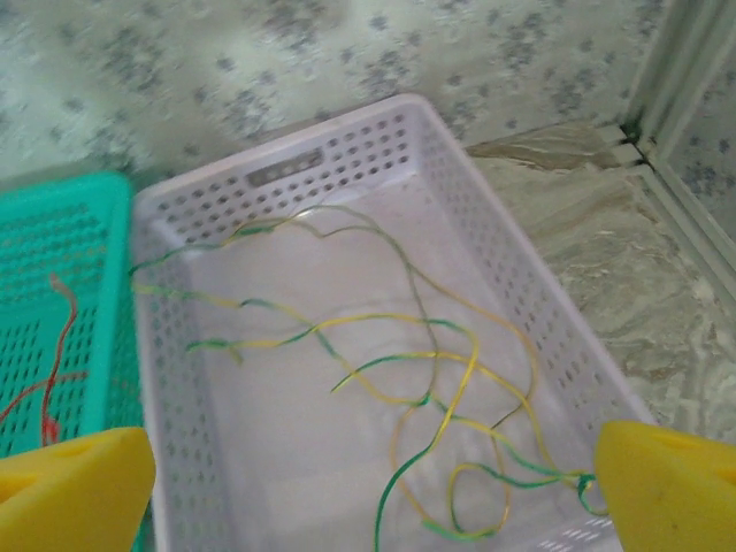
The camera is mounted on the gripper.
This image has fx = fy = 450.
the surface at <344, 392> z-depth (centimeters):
33.1
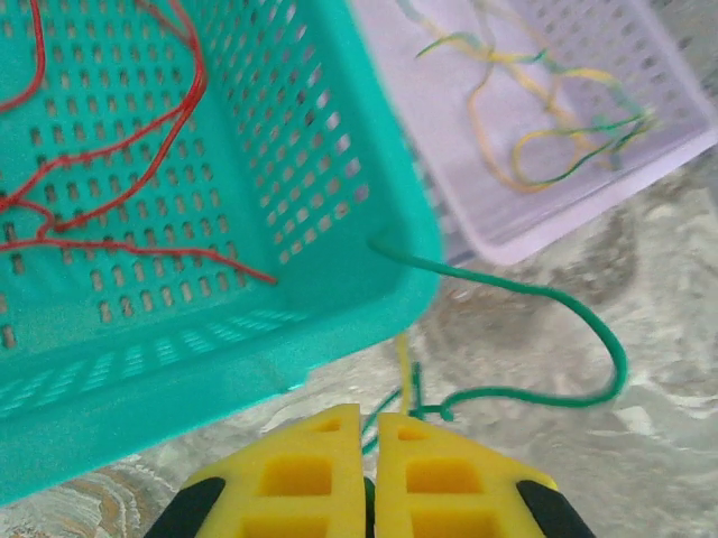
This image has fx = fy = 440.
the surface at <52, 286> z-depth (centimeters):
19.2
